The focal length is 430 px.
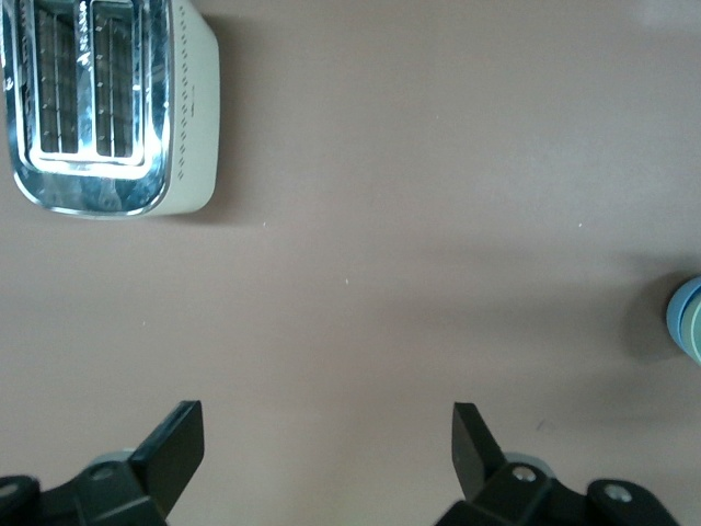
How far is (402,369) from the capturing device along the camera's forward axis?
62.5 centimetres

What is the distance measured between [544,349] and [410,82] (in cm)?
42.6

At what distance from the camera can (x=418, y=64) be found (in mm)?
562

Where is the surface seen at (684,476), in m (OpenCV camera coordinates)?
(0.518, 0.327, 0.663)

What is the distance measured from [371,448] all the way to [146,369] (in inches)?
13.95

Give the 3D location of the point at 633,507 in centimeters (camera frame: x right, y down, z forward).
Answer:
(6.1, 5.2, 9.2)

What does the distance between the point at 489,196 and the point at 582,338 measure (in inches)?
10.02

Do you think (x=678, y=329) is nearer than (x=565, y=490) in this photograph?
No

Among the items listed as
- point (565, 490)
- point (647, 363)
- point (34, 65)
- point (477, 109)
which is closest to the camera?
point (565, 490)

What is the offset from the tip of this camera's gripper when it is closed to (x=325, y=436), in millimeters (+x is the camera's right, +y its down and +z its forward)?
(-32, 192, 474)

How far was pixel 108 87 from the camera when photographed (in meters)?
0.43

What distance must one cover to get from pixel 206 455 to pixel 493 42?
71.6 centimetres

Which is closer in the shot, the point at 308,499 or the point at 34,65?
the point at 34,65

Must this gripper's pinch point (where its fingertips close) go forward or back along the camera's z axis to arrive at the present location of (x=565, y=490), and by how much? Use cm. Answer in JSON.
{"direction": "back", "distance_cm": 5.7}

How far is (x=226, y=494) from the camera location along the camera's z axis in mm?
648

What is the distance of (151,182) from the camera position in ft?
1.37

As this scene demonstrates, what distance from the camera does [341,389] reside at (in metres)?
0.63

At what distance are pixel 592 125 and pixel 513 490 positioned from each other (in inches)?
24.09

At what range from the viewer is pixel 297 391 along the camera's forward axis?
0.63 metres

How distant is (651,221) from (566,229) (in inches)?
4.83

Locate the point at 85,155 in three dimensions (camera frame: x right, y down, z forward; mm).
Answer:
(-266, -112, 418)

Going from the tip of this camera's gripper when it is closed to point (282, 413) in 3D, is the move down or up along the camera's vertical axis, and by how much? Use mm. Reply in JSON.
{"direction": "down", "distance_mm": 155}

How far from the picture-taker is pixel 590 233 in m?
0.60

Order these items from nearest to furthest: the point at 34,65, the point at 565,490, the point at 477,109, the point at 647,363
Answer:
the point at 565,490 < the point at 34,65 < the point at 477,109 < the point at 647,363

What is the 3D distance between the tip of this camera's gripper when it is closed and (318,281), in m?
0.44

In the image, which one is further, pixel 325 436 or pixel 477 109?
pixel 325 436

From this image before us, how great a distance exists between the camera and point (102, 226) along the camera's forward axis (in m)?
0.58
